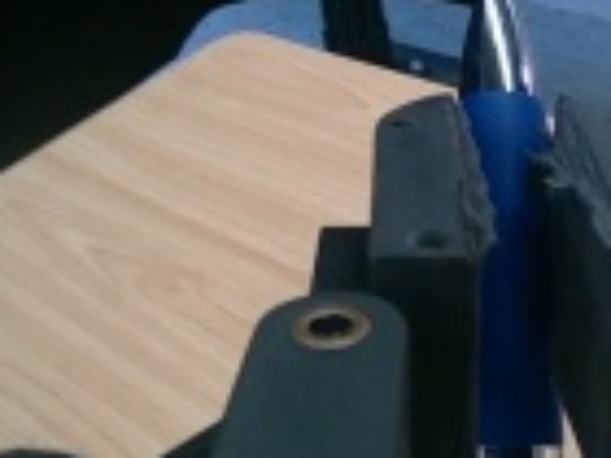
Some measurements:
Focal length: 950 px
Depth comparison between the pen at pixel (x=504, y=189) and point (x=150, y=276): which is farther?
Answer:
point (x=150, y=276)
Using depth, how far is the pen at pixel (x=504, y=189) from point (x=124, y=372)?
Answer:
35.5 cm
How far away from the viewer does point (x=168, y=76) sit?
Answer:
63.2 cm
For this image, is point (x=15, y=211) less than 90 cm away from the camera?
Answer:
yes
